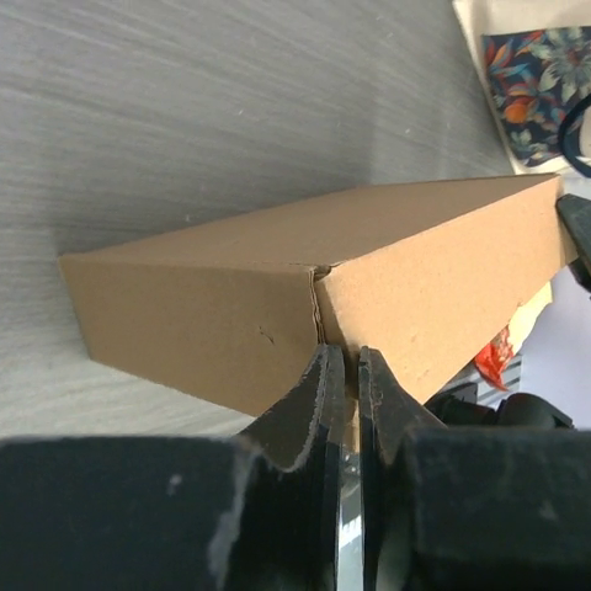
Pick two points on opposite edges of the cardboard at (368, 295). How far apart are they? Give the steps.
Physical span ≈ 26.5 cm
Opposite edges: (79, 319), (546, 281)
Span in the image = √((546 − 79)² + (319 − 281)²) = 469 px
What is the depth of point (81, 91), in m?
0.248
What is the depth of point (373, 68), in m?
0.444
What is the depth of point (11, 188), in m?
0.227
